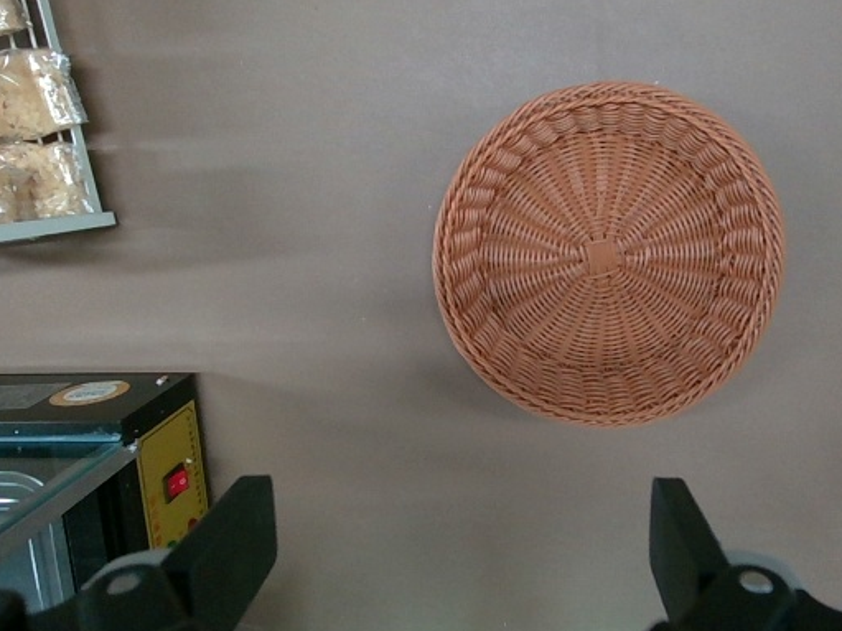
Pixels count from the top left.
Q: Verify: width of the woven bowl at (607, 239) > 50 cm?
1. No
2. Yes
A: 1.
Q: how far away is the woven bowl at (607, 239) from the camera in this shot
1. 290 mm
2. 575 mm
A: 2.
